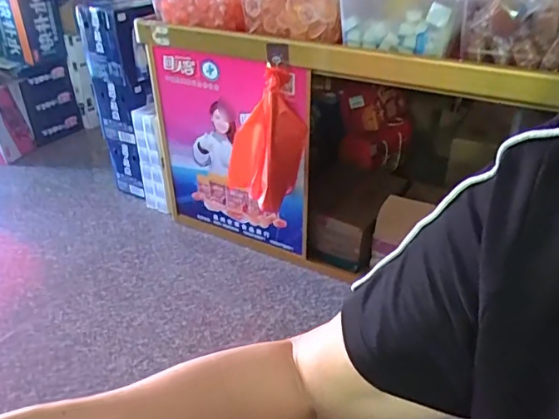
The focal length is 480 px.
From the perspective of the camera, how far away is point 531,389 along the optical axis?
0.666 feet

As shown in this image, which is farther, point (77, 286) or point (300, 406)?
point (77, 286)

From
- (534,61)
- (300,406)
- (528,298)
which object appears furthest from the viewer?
(534,61)

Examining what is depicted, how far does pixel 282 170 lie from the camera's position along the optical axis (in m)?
1.411

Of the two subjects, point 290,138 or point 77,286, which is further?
point 77,286

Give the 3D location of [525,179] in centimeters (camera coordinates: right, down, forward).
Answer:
(10.3, -1.3, 20.2)

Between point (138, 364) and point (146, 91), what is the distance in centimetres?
114.1

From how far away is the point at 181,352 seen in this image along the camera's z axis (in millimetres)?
1336

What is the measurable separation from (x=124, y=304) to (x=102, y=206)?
70.9 centimetres

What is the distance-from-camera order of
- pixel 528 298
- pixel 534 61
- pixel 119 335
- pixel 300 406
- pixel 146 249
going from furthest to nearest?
pixel 146 249
pixel 119 335
pixel 534 61
pixel 300 406
pixel 528 298

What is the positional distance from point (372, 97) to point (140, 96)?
3.260 feet

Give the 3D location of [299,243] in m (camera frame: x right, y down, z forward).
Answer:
(0.070, 0.115, 1.650)

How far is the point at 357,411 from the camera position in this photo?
1.093 ft

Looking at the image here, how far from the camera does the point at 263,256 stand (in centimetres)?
172.4

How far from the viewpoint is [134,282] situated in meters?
1.606

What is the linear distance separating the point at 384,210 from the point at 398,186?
30.2cm

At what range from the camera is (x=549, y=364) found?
19.7 centimetres

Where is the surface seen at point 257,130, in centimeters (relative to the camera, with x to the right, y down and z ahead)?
(-6.4, -22.7, 139.2)

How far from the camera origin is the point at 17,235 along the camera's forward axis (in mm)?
1939

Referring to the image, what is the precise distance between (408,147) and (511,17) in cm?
133.3

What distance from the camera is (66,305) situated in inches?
59.89

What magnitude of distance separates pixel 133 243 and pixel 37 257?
1.149 feet
